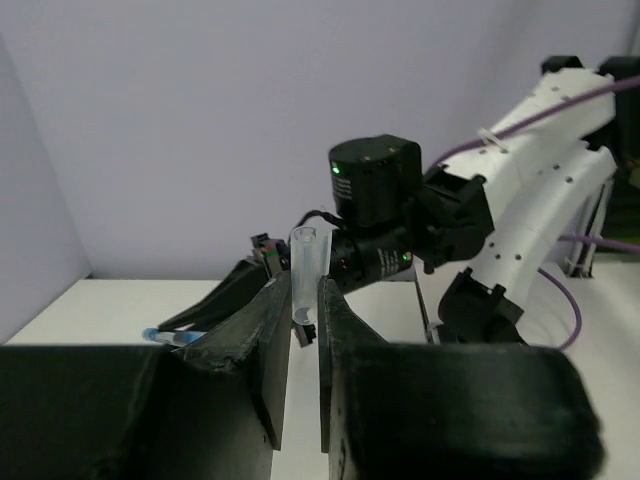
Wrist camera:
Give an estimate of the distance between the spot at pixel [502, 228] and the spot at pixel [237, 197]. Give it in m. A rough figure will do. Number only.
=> 0.48
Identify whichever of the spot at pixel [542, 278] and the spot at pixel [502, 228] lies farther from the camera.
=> spot at pixel [542, 278]
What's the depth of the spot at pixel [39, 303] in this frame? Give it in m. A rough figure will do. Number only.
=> 0.73
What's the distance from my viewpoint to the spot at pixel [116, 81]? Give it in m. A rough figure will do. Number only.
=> 0.67
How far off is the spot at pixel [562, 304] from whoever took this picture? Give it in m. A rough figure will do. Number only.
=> 0.66
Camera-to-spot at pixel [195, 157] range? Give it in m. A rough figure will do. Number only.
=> 0.72
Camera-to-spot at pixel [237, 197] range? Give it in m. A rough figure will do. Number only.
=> 0.75
